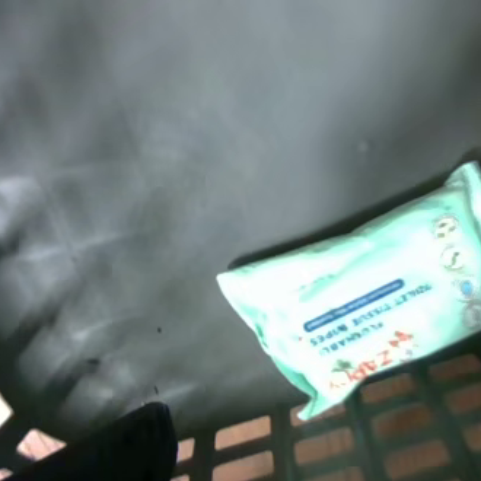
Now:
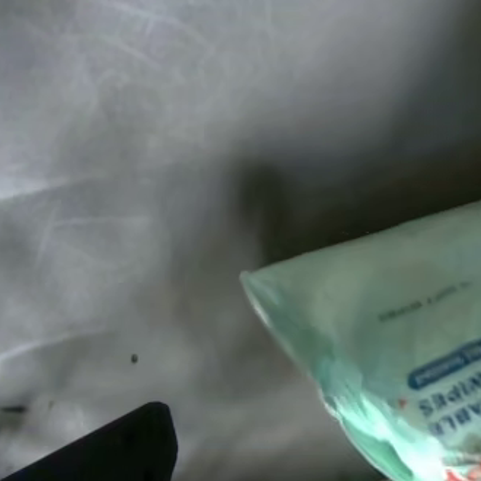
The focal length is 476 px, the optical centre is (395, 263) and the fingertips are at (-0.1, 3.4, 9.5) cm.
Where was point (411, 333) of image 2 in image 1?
[303, 301]
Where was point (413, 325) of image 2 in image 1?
[305, 298]
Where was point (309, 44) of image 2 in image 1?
[251, 164]
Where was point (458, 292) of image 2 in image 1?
[328, 280]
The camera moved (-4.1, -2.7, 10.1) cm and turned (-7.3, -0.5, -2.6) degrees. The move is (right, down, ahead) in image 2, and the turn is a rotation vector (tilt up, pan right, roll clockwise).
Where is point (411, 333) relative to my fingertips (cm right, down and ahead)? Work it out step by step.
Same point in image 1: (303, 301)
Lens distortion: small
With the camera's turn undone = (303, 301) rotated by (7.3, 0.5, 2.6) degrees = (307, 236)
Disparity in x = 307 - 411 = -104 px
Pixels from centre = 307 - 395 = -88 px
Depth = (focal length * move right - pixels from centre * move ahead) / disparity = (476 * (-4.1) - (-88) * 10.1) / (-104) = (-1951.6 - (-888.8)) / (-104) = -1062.8 / (-104) = 10.2 cm
Right of the camera = (x - centre x) * depth / focal length = (411 - 395) * 10.2 / 476 = 0.3 cm
Down from the camera = (y - centre y) * depth / focal length = (333 - 263) * 10.2 / 476 = 1.5 cm
From the fingertips = (right, down, depth) - fingertips = (0.3, 1.5, 10.2) - (-0.1, 3.4, 9.5) = (0.4, -1.9, 0.7) cm
Between the fingers? maybe
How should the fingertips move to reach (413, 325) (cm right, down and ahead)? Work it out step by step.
Same point in image 1: (305, 298)
Lens distortion: small
With the camera's turn undone = (305, 298) rotated by (7.3, 0.5, 2.6) degrees = (309, 233)
Disparity in x = 309 - 413 = -104 px
Pixels from centre = 309 - 395 = -86 px
Depth = (focal length * move right - pixels from centre * move ahead) / disparity = (476 * (-4.1) - (-86) * 10.1) / (-104) = (-1951.6 - (-868.6)) / (-104) = -1083 / (-104) = 10.4 cm
Right of the camera = (x - centre x) * depth / focal length = (413 - 395) * 10.4 / 476 = 0.4 cm
Down from the camera = (y - centre y) * depth / focal length = (325 - 263) * 10.4 / 476 = 1.4 cm
From the fingertips = (right, down, depth) - fingertips = (0.4, 1.4, 10.4) - (-0.1, 3.4, 9.5) = (0.5, -2.0, 0.9) cm
Between the fingers? no
